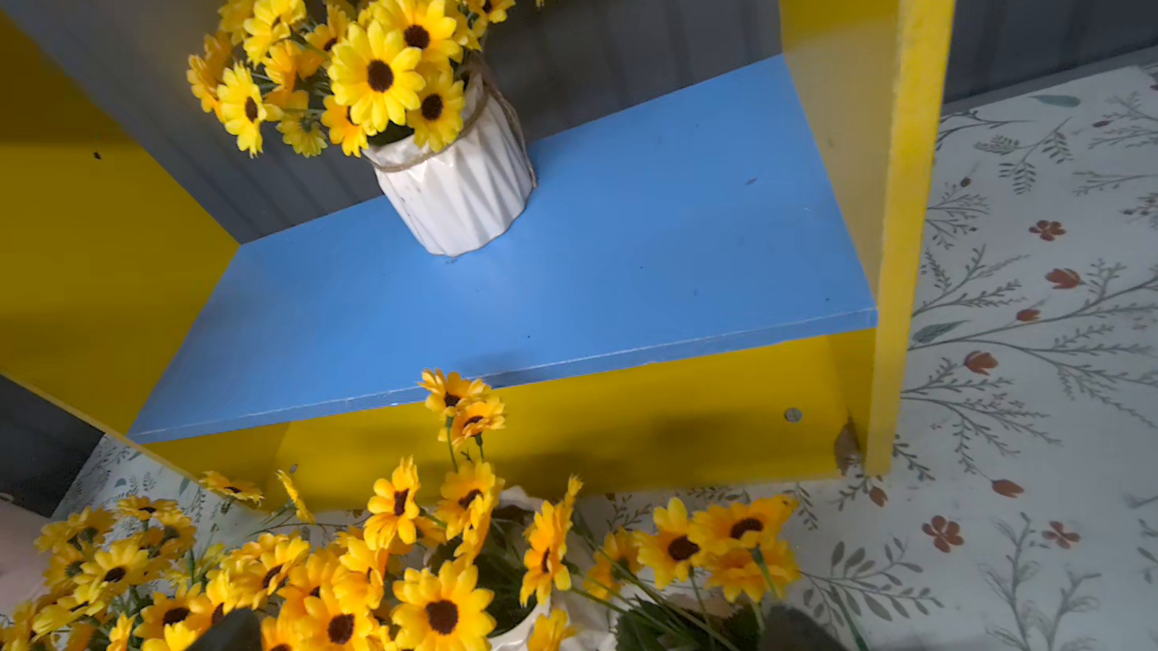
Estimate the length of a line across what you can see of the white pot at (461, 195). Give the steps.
Actual size: about 9.1 cm
Opposite edges: (400, 215), (518, 129)
Apparent size = sqrt((518 - 400)^2 + (215 - 129)^2) = 146 px
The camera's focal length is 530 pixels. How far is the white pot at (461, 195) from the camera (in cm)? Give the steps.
Depth = focal length * actual size / apparent size = 530 * 9.1 / 146 = 33.0 cm
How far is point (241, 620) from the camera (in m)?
0.086
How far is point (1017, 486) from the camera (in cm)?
27.6
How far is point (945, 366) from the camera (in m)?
0.324
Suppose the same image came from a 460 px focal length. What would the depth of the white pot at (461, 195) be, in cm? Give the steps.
Depth = focal length * actual size / apparent size = 460 * 9.1 / 146 = 28.7 cm
